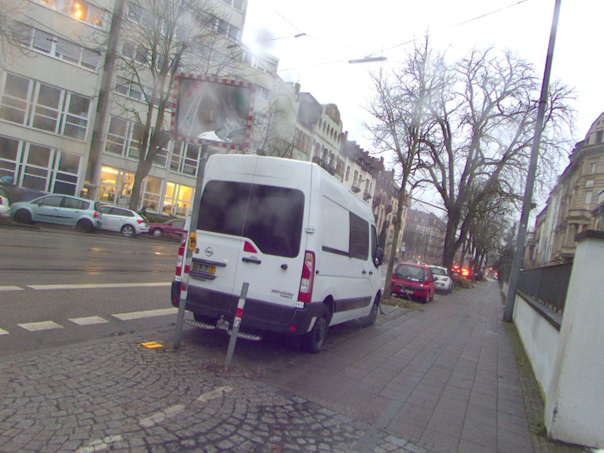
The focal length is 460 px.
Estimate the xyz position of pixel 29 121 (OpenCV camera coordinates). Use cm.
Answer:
(-1694, -625, 2818)

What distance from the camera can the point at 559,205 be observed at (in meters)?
70.4

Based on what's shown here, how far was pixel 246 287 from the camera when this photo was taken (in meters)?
5.06

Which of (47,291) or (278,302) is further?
(47,291)

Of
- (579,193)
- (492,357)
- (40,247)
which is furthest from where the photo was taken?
(579,193)

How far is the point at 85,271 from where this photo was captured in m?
9.84

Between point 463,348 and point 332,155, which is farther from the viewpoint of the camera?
point 332,155

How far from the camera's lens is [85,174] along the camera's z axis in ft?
100

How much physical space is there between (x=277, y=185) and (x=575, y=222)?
51996 mm

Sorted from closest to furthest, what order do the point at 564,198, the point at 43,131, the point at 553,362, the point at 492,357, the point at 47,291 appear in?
the point at 553,362 < the point at 47,291 < the point at 492,357 < the point at 43,131 < the point at 564,198

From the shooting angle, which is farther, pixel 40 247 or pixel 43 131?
pixel 43 131

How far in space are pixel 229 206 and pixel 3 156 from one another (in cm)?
3276

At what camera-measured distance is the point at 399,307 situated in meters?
13.9

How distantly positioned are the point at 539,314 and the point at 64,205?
64.9 ft

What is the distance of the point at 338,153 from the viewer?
69.7 m

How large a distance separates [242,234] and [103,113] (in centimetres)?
3397

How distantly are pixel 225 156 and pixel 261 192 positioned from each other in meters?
0.85

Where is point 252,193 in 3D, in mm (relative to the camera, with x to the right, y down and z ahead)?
(-615, -385, 5624)

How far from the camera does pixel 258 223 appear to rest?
5.81m

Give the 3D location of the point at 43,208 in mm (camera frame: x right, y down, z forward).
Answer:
(-11673, -786, 20353)

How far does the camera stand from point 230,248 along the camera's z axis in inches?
233

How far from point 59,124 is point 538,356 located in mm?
30583

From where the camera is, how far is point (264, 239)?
5781 millimetres
